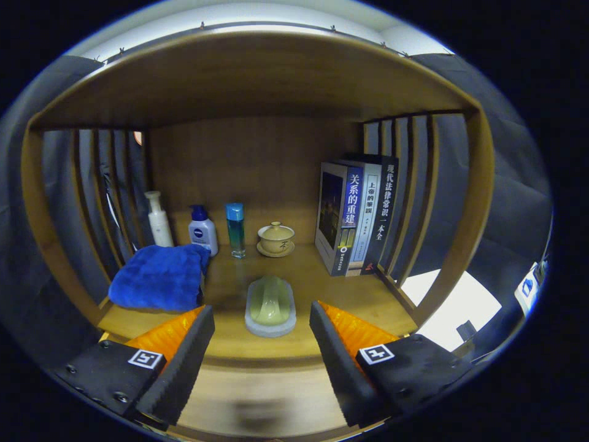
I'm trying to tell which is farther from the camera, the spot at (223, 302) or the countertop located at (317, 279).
countertop located at (317, 279)

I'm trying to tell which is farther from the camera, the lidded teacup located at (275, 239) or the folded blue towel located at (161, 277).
lidded teacup

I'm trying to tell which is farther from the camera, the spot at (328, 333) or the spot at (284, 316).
spot at (284, 316)

